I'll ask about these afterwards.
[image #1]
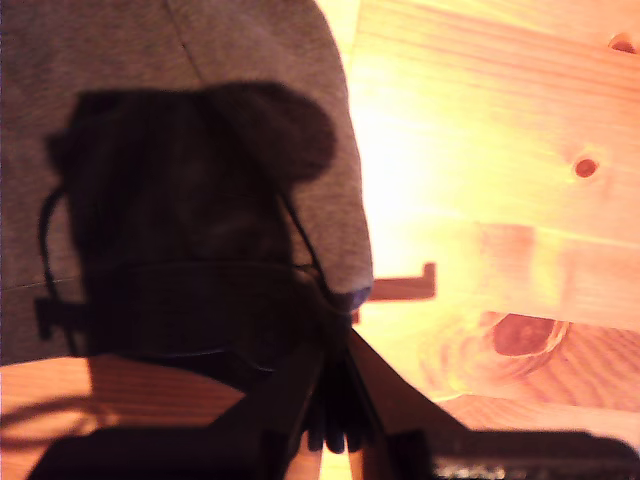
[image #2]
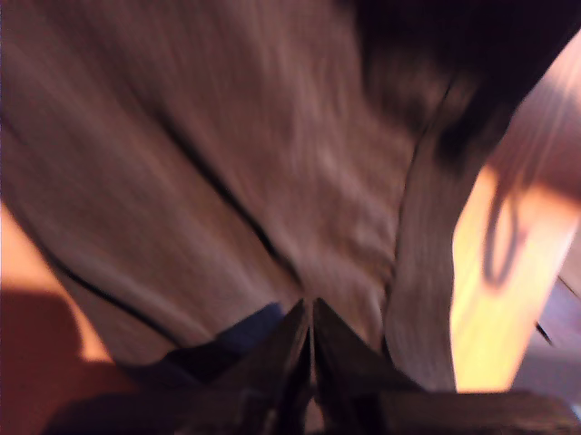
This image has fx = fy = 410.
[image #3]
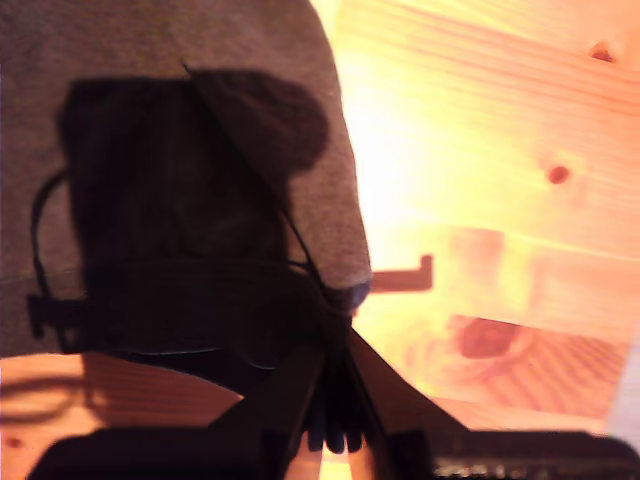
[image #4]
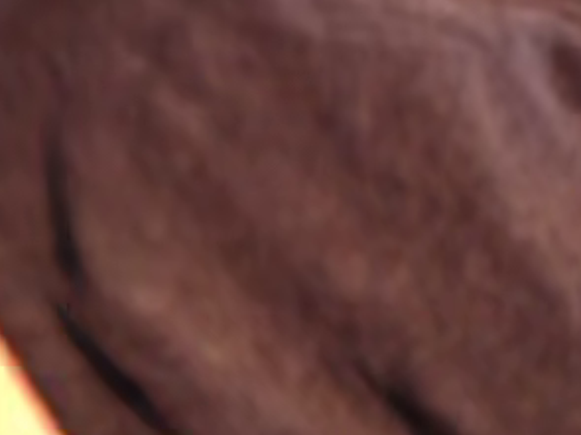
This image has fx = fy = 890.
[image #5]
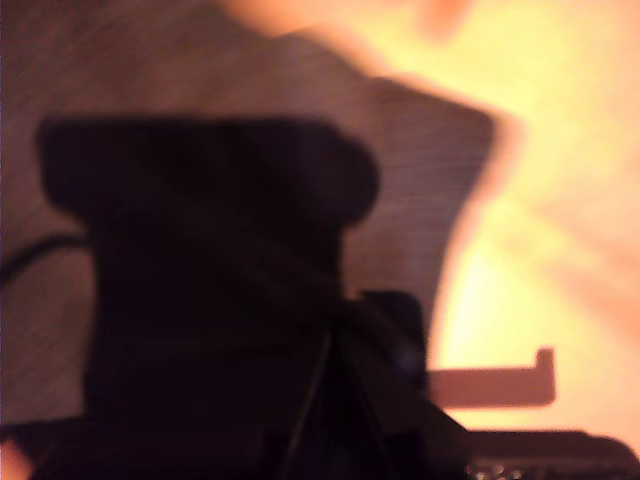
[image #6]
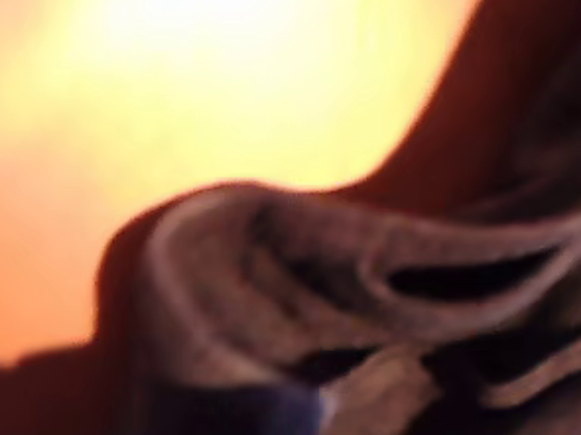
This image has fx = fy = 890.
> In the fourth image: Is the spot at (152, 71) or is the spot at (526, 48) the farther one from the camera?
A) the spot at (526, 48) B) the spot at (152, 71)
A) the spot at (526, 48)
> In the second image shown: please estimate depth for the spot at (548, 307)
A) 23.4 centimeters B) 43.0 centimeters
A) 23.4 centimeters
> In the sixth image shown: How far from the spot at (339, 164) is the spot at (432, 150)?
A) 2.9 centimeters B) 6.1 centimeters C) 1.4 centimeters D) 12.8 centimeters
C) 1.4 centimeters
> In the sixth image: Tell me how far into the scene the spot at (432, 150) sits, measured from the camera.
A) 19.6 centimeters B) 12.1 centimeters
B) 12.1 centimeters
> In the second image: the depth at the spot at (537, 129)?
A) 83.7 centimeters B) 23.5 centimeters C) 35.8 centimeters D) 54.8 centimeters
B) 23.5 centimeters
